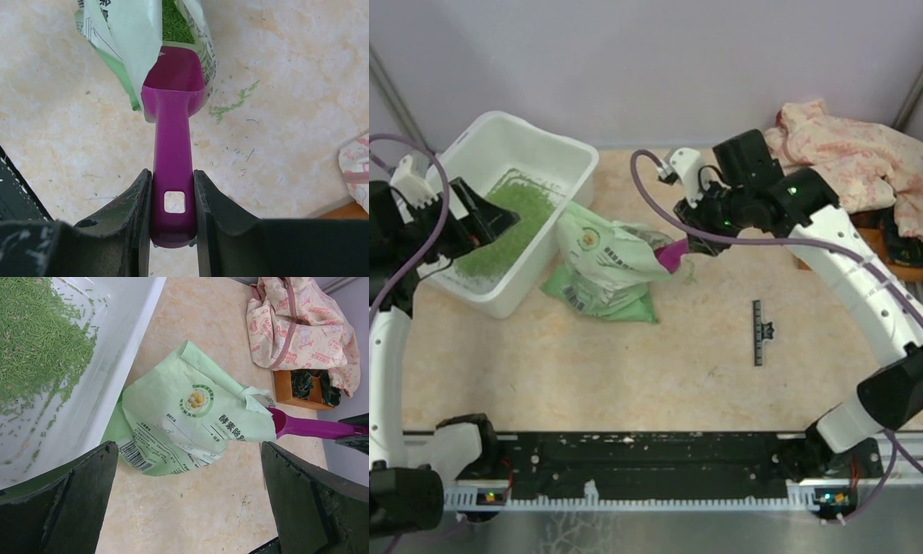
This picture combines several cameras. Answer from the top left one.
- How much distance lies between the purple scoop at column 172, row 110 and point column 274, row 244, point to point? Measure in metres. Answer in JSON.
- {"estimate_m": 0.144}
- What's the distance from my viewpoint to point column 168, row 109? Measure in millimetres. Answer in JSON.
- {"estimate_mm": 173}
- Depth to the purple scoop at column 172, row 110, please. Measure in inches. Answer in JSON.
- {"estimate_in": 6.8}
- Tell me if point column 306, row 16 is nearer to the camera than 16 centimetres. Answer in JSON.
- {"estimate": false}
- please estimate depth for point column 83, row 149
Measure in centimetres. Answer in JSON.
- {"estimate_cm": 39.5}
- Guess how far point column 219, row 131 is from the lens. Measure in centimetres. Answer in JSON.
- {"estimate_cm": 39.7}
